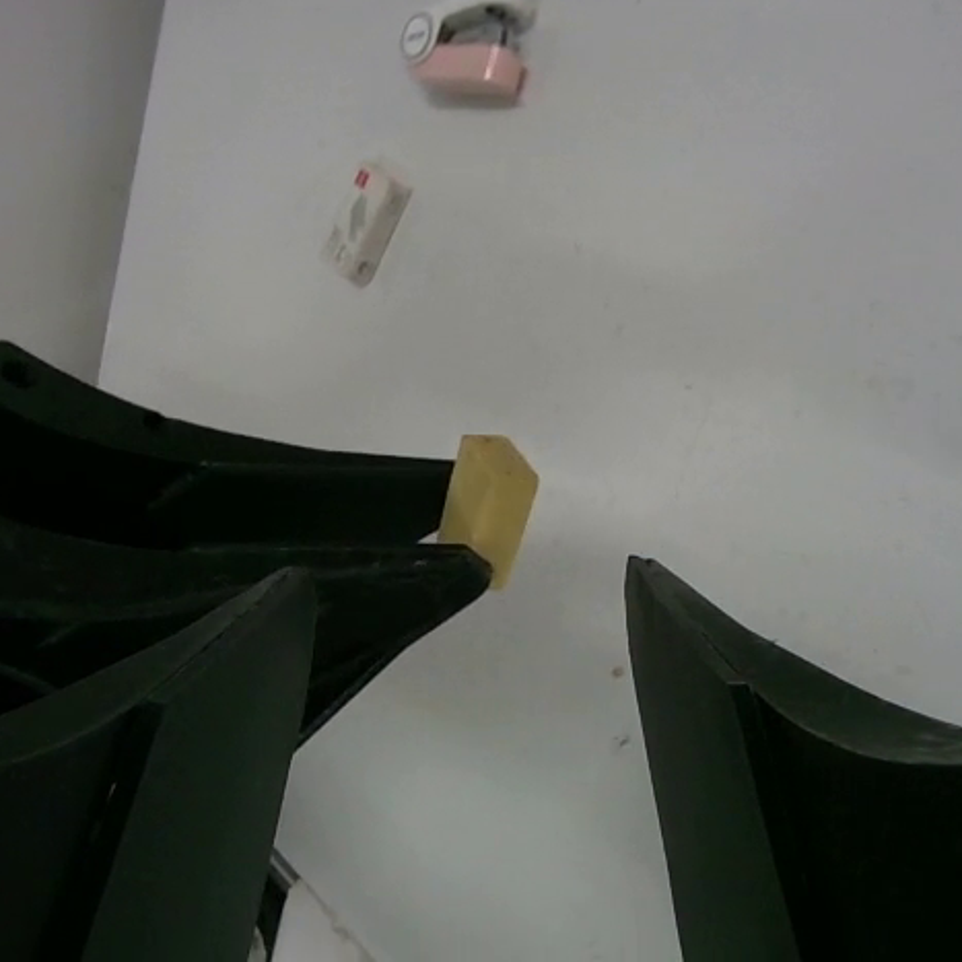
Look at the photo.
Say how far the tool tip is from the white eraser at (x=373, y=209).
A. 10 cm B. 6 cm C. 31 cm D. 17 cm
C
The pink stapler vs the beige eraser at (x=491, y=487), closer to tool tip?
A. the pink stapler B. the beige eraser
B
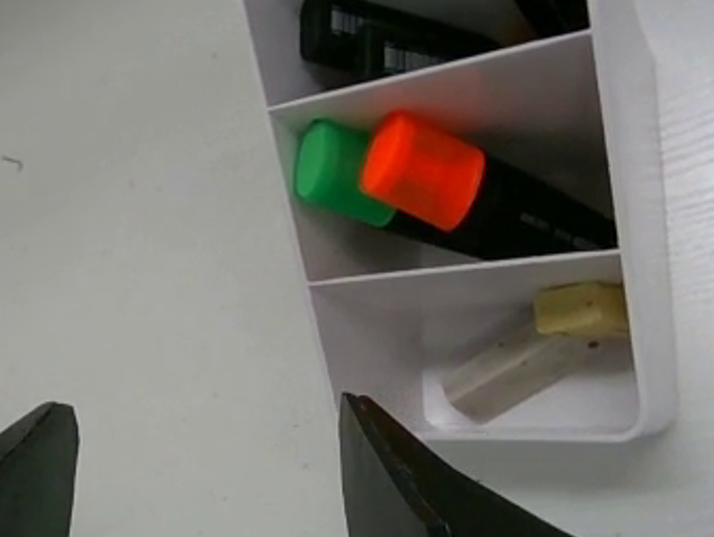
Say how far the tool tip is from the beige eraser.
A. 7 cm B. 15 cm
B
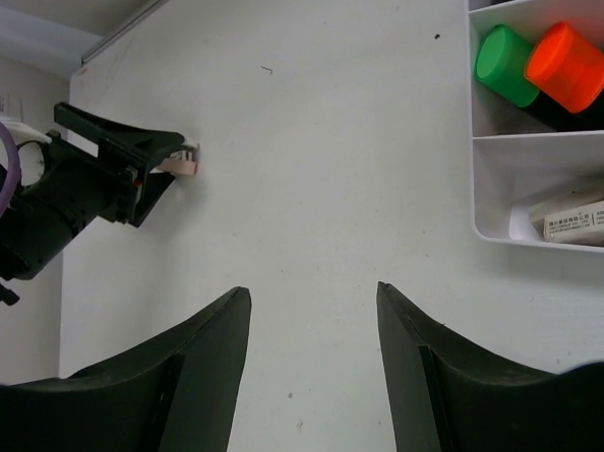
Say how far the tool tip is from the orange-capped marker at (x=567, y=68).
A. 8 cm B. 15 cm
B
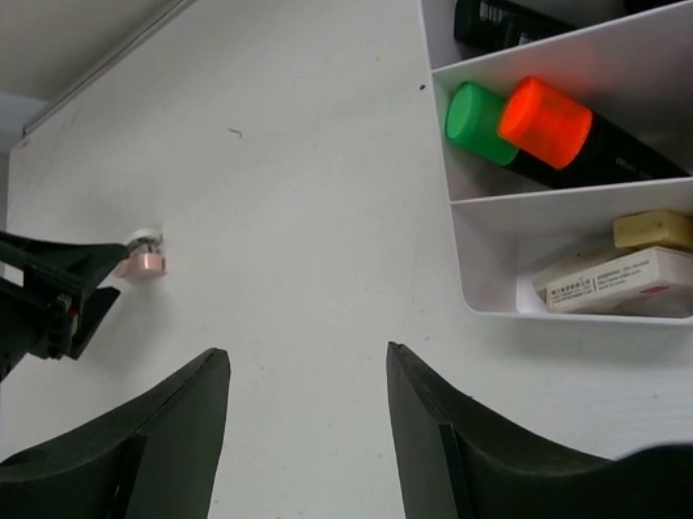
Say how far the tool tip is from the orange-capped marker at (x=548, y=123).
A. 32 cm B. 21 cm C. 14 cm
C
